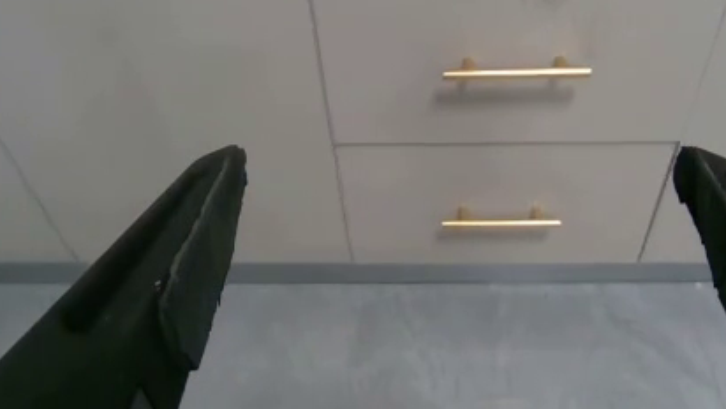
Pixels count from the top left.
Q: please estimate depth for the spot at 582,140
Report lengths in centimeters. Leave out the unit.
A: 68.0
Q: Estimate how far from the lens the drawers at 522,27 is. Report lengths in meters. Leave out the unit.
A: 0.578
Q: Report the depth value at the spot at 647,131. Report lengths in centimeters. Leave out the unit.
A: 66.2
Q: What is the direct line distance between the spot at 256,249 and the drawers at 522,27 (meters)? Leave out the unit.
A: 0.499
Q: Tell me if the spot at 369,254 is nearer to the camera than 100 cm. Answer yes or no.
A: yes
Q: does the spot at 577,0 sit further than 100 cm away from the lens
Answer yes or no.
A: no
